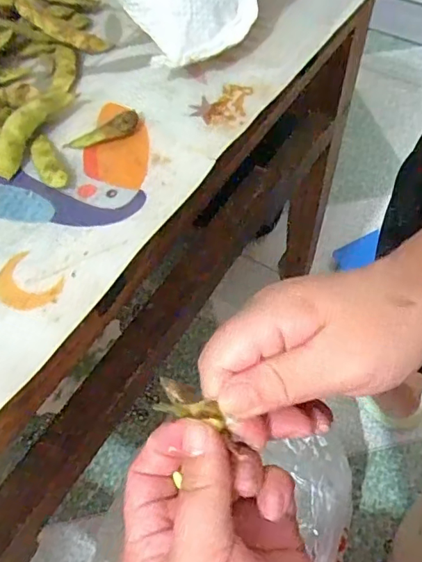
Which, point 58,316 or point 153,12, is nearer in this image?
point 58,316

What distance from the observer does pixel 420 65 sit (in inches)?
46.83

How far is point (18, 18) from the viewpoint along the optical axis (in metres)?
0.306

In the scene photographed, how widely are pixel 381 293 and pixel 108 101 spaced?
18.8 centimetres

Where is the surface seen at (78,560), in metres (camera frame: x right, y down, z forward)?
(-0.158, 0.335, 0.630)

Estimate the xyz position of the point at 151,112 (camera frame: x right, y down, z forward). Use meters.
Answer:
(-0.033, -0.093, 0.287)

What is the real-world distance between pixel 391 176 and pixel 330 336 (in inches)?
33.64

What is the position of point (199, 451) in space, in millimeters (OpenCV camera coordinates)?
(-4, 65, 198)

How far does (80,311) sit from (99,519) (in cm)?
53.2

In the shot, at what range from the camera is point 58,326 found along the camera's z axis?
0.703 ft

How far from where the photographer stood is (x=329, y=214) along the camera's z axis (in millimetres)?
925

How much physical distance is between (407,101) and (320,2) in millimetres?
831

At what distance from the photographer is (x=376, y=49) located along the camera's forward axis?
1213mm

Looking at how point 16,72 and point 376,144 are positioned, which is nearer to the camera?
point 16,72

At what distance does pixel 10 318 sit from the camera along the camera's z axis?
21.5 centimetres

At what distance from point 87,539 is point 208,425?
531 millimetres

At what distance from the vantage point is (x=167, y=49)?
11.89 inches

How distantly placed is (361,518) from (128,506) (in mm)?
526

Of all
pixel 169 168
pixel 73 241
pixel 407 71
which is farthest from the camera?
pixel 407 71

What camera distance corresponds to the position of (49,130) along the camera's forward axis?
27.5cm

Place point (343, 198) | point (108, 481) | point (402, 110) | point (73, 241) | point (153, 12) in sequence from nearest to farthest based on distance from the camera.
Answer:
point (73, 241) < point (153, 12) < point (108, 481) < point (343, 198) < point (402, 110)

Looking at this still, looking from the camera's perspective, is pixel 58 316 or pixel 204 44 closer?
pixel 58 316

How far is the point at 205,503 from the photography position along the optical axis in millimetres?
187
